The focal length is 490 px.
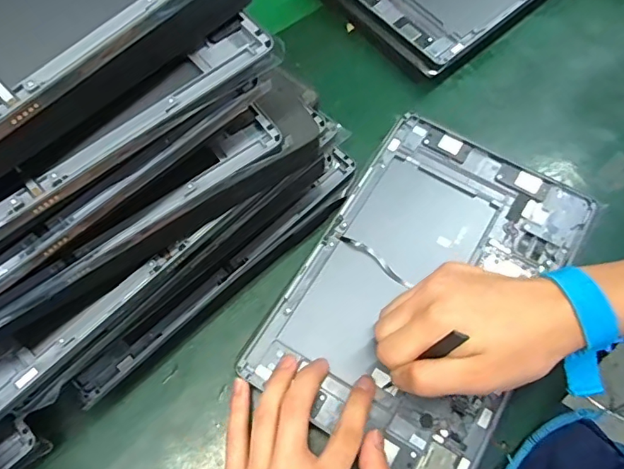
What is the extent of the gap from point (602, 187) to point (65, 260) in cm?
40.4

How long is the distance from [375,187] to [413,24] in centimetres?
16.6

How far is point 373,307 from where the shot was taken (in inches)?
14.24

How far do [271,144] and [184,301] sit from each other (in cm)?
13.4

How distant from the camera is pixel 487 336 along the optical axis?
0.879 ft

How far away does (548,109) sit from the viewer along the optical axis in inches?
17.69

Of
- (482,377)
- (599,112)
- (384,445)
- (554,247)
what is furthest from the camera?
(599,112)

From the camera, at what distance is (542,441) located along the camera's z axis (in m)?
0.472

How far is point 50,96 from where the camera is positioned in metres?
0.198

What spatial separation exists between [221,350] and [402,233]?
0.528ft

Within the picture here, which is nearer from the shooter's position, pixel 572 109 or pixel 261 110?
pixel 261 110

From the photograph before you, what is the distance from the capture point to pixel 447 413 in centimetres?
31.8

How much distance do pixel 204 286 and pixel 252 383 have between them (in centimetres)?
7.6

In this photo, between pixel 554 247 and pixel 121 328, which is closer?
pixel 121 328

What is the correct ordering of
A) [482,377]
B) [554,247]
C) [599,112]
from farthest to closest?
[599,112]
[554,247]
[482,377]

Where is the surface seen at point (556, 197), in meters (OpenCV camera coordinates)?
(0.189, -0.028, 0.383)

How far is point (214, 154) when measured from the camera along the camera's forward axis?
26.7cm

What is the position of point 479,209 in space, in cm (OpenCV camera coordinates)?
(13.1, -1.9, 38.5)

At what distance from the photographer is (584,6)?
0.499 metres

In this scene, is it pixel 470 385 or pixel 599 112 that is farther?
pixel 599 112

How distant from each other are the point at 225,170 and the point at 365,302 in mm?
156

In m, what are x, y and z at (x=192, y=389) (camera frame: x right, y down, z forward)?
(-0.084, 0.109, 0.332)

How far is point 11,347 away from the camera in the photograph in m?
0.252
